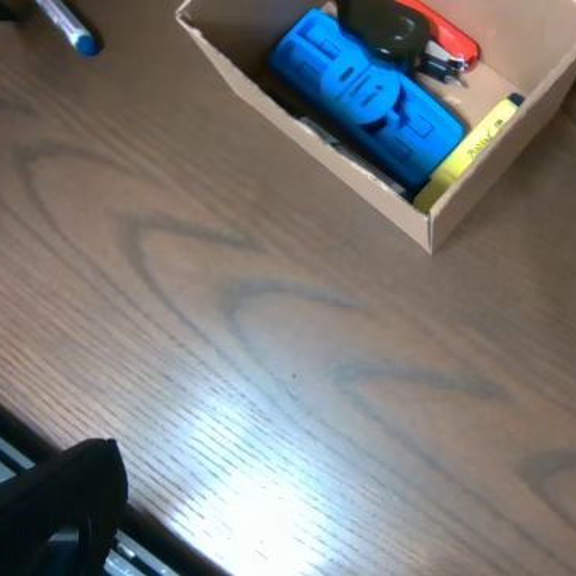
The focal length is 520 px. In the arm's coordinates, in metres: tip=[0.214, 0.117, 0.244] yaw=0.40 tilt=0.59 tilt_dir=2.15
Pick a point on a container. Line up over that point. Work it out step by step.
Container: at (536, 42)
Going straight down, the gripper lands at: (410, 397)
Error right in the picture ~ 0.080 m
Error up in the picture ~ 0.216 m
Picture right, in the arm's axes = (cos(yaw), sin(yaw)) = (cos(0.40), sin(0.40)) = (0.921, 0.389)
Picture up, in the arm's axes = (-sin(yaw), cos(yaw)) = (-0.389, 0.921)
Move = error right * picture right + error up * picture up = 0.080 * (0.921, 0.389) + 0.216 * (-0.389, 0.921) = (-0.010, 0.230) m
New position = tip + move = (0.214, 0.117) + (-0.010, 0.230) = (0.204, 0.347) m
Length of the move = sqrt((-0.010)**2 + 0.230**2) = 0.230 m
Already lined up (within 0.02 m)? 0.230 >= 0.02, so no
